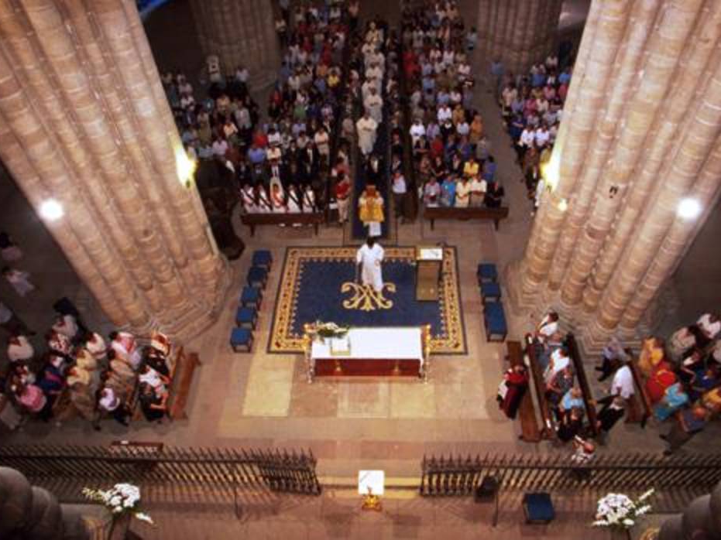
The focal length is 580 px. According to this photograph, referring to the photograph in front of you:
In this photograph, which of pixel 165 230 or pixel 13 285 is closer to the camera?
pixel 165 230

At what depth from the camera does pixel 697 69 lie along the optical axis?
25.8 ft

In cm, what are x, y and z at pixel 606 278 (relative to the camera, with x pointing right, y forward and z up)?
(473, 1120, -17)

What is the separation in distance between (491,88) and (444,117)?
4901mm

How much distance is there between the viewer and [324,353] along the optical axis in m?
11.6

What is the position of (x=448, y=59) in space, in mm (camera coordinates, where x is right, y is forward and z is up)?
(2894, 19244, 6955)

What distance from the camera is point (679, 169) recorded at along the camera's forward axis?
8664mm

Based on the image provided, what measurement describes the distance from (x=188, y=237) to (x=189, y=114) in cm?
700

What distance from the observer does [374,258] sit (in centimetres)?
1274

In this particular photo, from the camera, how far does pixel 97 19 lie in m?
8.72

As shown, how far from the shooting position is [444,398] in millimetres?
11576

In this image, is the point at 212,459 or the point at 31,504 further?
the point at 212,459

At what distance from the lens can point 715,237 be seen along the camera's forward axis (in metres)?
14.6

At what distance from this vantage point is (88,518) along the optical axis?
28.1 ft

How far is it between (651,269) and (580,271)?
1438 mm

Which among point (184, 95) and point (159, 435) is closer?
point (159, 435)

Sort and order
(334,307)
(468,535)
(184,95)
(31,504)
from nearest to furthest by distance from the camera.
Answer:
(31,504)
(468,535)
(334,307)
(184,95)

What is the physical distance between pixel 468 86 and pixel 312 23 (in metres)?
7.35

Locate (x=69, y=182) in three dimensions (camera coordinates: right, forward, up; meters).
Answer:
(-4.67, 9.31, 1.40)

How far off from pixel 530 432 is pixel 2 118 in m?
10.1

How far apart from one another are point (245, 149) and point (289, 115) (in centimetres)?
166

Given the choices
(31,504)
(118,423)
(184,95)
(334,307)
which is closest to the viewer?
(31,504)

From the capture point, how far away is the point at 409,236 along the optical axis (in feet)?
50.1
